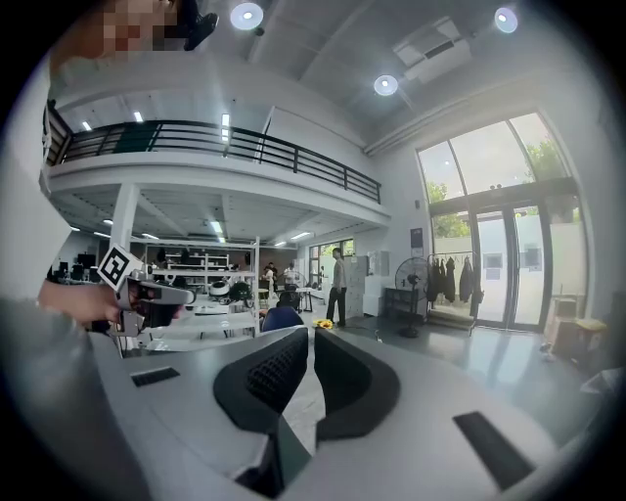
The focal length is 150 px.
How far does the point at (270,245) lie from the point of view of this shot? 6.01 m
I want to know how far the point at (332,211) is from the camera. 2.90 m
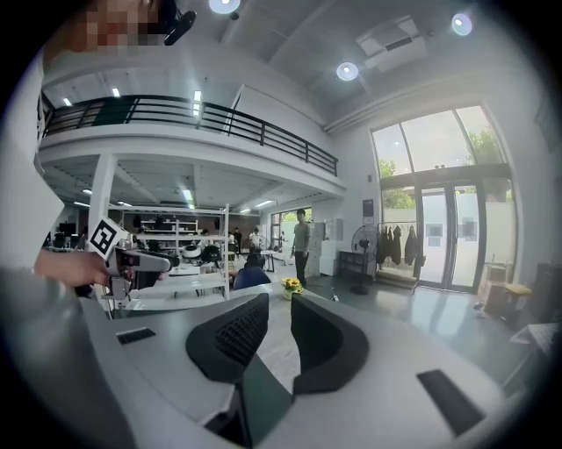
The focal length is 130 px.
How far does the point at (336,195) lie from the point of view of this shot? 3.77 m
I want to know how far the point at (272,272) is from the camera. 4.75 m
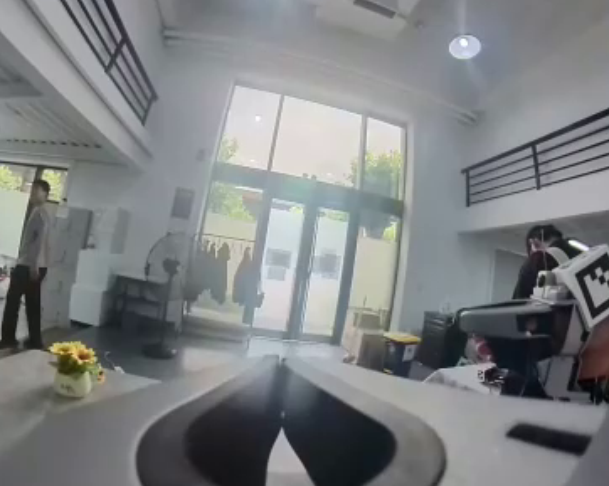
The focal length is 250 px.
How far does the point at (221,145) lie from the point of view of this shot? 4.04 m
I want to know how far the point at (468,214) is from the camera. 4.58 m
